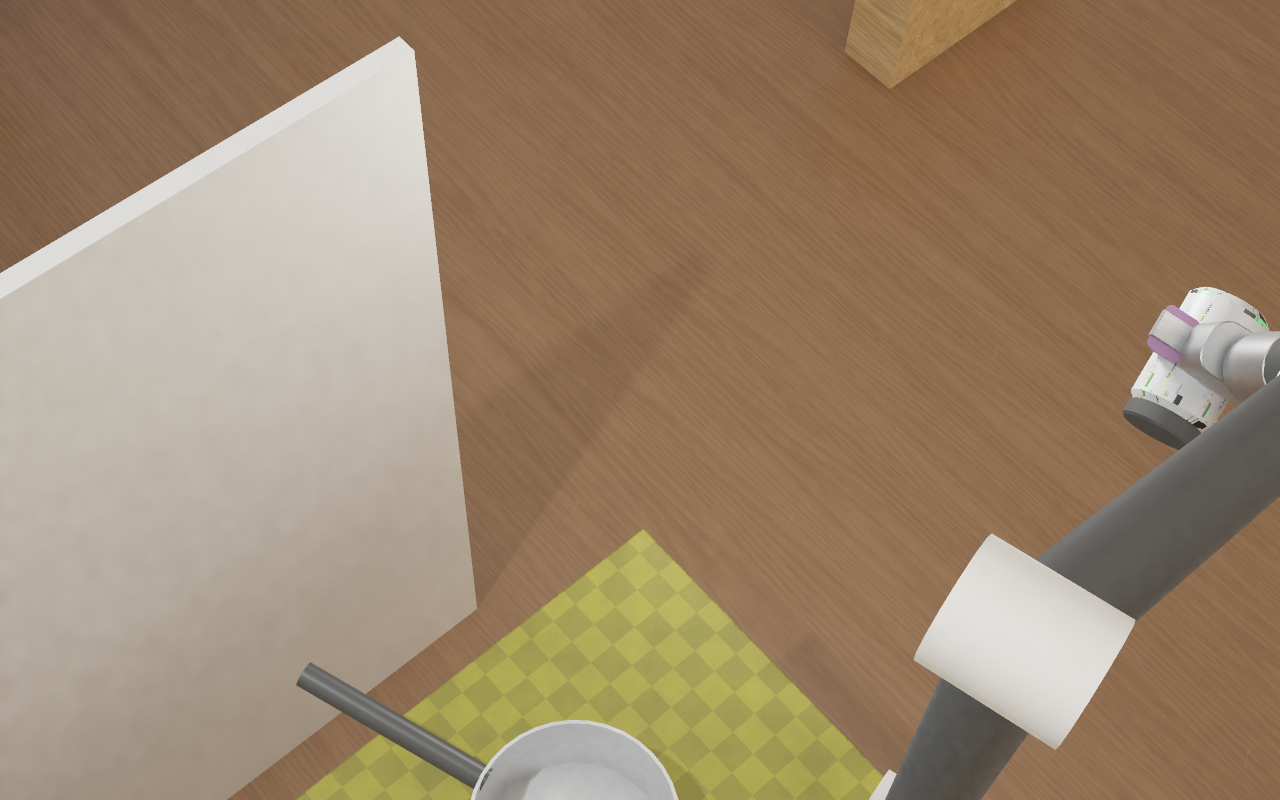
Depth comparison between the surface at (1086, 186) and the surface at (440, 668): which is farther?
The surface at (1086, 186) is further.
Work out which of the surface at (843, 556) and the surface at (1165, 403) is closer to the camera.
The surface at (1165, 403) is in front.
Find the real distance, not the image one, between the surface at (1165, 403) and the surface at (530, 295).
It's about 1.45m.
